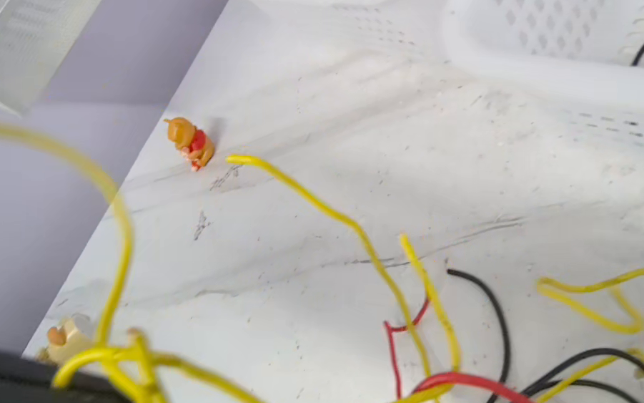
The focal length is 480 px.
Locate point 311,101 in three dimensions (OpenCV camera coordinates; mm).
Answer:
(-7, -82, 441)

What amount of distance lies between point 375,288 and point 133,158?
0.43m

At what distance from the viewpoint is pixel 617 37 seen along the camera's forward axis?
0.28m

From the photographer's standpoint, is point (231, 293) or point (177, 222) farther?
point (177, 222)

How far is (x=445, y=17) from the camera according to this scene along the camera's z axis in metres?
0.23

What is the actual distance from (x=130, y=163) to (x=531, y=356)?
53.6 cm

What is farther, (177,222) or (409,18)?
(177,222)

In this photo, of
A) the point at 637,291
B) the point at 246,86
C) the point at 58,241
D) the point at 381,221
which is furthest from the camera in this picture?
the point at 58,241

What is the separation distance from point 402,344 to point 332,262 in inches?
3.28

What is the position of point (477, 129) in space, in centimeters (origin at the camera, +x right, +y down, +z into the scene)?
(10.7, -4.5, 32.4)

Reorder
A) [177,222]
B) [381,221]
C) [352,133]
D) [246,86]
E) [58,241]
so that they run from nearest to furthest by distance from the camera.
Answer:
[381,221] < [352,133] < [177,222] < [246,86] < [58,241]

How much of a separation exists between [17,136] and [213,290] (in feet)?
0.99

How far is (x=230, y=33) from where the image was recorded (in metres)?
0.59

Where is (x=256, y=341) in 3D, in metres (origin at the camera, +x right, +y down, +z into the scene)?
(-0.047, 0.097, 0.351)

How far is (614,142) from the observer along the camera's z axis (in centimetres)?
26.5

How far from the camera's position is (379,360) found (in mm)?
288

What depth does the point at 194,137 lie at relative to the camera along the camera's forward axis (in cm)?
48.0

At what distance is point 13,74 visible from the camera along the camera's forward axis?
40.6cm

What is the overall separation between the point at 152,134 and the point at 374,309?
0.39 m

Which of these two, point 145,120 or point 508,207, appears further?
point 145,120

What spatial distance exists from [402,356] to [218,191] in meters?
0.25

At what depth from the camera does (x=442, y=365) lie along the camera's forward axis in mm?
264

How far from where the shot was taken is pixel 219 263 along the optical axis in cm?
41.5
